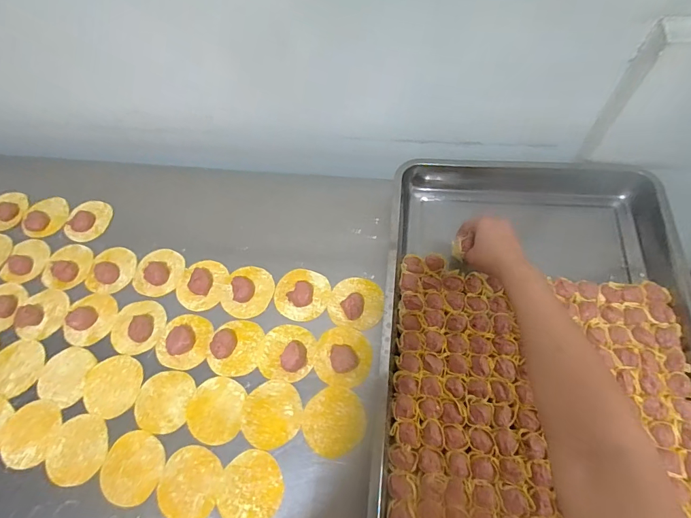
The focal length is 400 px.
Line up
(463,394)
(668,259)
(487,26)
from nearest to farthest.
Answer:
(463,394)
(668,259)
(487,26)

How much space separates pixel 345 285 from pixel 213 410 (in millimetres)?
251

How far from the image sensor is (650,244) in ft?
1.890

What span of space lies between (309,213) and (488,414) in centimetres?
53.6

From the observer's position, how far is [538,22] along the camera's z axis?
2.473 feet

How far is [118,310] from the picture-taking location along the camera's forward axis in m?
0.615

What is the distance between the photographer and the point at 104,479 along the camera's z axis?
504 millimetres

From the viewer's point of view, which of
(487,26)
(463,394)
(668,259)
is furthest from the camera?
(487,26)

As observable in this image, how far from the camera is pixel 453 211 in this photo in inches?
32.20

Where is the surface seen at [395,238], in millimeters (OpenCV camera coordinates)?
(73, -29, 585)

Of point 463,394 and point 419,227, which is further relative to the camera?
point 419,227

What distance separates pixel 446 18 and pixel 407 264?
0.513 m

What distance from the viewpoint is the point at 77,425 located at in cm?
54.1

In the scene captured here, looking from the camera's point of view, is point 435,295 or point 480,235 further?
point 435,295

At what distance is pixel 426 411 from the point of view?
19.21 inches

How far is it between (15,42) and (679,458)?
207.9 cm

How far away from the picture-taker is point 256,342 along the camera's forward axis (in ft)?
1.885

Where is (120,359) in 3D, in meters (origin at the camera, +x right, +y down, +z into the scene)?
(-0.328, 0.146, 0.580)

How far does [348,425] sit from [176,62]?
702 millimetres

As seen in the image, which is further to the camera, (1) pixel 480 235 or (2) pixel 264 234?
(2) pixel 264 234

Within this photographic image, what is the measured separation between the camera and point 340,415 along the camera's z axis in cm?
52.1

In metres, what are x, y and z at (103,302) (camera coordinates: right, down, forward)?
(-0.378, 0.068, 0.623)

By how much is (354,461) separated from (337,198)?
531mm
